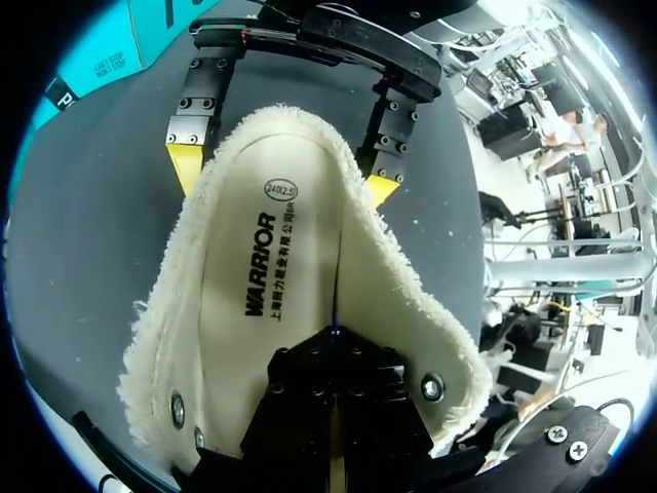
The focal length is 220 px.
(1) Please report the distance between the lens and the spot at [404, 211].
a. 16.5 centimeters
b. 8.5 centimeters
c. 32.2 centimeters
Solution: a.
(2) checking depth order, the spot at [208, 221] or the spot at [421, 173] nearer the camera?
a. the spot at [421, 173]
b. the spot at [208, 221]
Solution: b.
(3) From this vantage point, how far off is the white insole at [258, 298]?
a. 6.8 centimeters
b. 9.8 centimeters
c. 4.8 centimeters
Solution: b.
